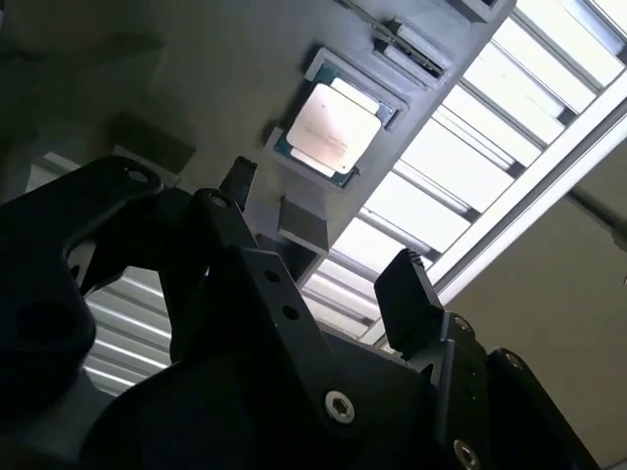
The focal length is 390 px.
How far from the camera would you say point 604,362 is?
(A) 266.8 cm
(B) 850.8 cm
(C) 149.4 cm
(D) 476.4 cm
C
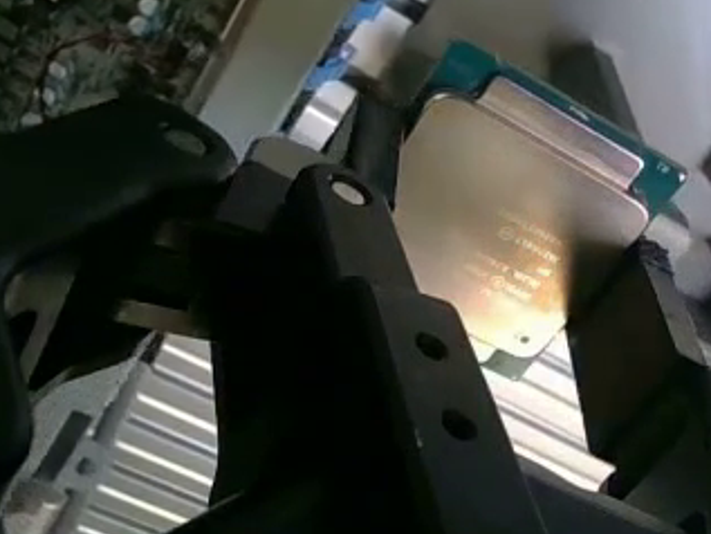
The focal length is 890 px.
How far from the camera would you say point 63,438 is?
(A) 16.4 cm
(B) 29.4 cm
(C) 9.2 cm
B
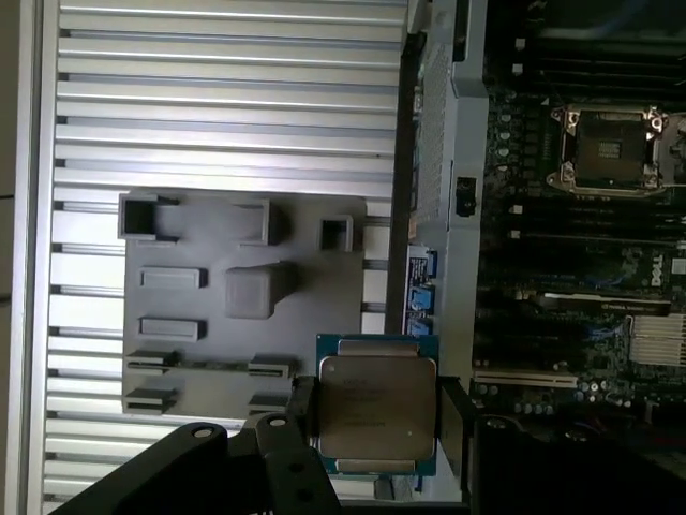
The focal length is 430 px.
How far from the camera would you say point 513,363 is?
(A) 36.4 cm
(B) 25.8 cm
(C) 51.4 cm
A
